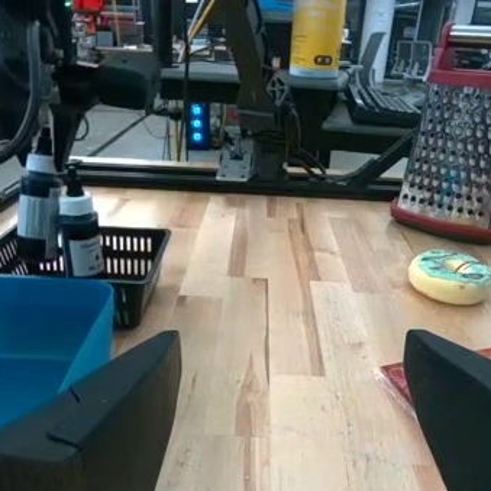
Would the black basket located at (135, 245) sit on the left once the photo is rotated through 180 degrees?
no
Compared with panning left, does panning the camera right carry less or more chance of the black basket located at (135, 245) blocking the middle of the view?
less
